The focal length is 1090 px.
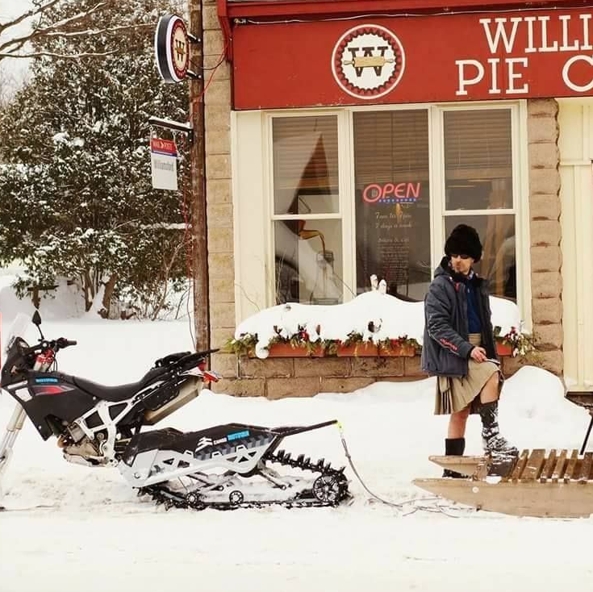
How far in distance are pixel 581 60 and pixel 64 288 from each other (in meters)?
16.4

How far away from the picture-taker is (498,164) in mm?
10823

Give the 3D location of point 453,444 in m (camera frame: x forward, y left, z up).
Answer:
(7.83, -1.12, -1.07)

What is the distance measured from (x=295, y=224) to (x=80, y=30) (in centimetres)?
1347

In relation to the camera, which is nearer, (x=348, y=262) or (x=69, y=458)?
(x=69, y=458)

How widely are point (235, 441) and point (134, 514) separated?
2.63ft

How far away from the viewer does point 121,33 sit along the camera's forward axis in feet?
74.5

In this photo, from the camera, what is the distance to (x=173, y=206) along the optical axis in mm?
22810

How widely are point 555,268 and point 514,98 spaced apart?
66.8 inches

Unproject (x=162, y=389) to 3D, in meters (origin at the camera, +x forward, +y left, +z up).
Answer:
(7.25, 0.89, -0.62)

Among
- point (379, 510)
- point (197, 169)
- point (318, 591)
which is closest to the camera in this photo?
point (318, 591)

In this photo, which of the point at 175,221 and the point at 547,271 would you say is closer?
the point at 547,271

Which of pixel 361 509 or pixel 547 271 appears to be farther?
pixel 547 271

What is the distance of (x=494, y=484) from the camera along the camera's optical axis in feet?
22.7

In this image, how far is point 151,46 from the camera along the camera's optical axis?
75.4 feet

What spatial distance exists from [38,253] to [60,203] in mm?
1139

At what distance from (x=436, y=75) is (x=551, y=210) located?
1.73m

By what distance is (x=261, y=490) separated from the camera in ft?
23.3

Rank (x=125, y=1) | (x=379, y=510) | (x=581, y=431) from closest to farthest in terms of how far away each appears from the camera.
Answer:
(x=379, y=510)
(x=581, y=431)
(x=125, y=1)

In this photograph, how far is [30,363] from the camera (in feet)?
24.2

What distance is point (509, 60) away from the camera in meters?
10.4

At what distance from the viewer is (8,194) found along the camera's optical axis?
890 inches

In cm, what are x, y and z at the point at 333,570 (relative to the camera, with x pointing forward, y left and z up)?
(580, -20, -146)
